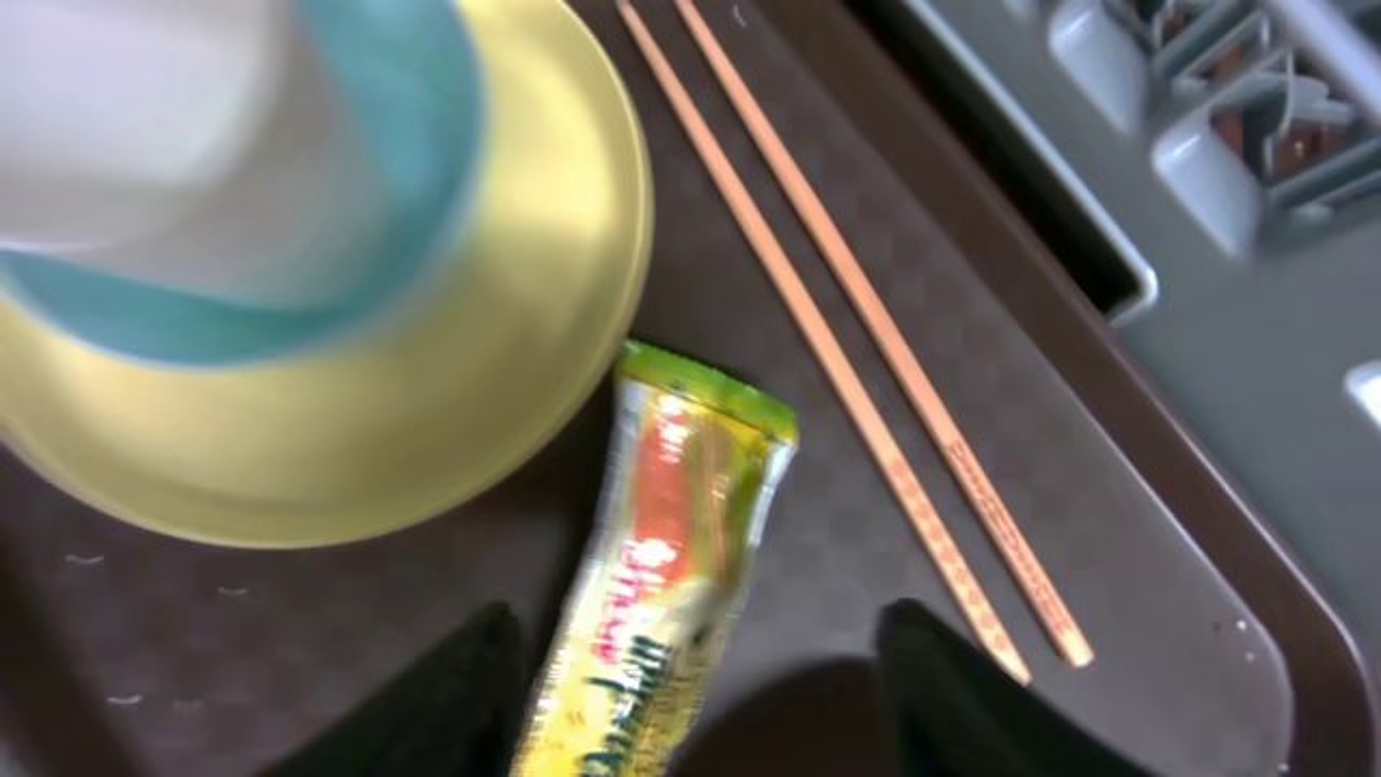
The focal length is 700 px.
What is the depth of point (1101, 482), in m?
0.21
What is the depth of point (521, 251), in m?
0.20
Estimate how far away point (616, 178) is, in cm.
20.1
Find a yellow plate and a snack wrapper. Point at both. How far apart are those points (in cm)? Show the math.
Yellow plate: pixel (313, 452), depth ≈ 19.5 cm
Snack wrapper: pixel (702, 450), depth ≈ 19.2 cm
Offset in the image plane ≈ 10.9 cm
Depth offset = 19.5 − 19.2 = 0.3 cm
Distance = √(offset in the image plane² + depth offset²) = √(10.9² + 0.3²) = 10.9 cm
